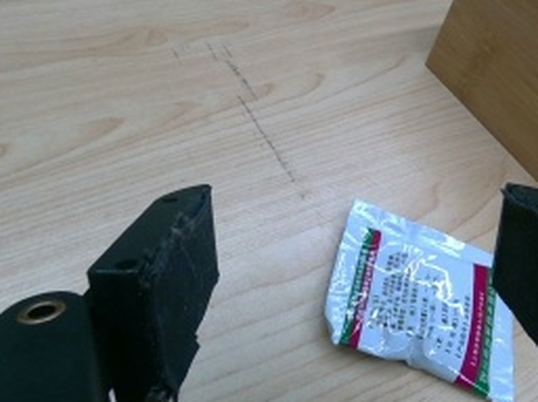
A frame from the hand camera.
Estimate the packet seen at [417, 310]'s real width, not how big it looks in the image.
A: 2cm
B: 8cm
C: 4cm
B: 8cm
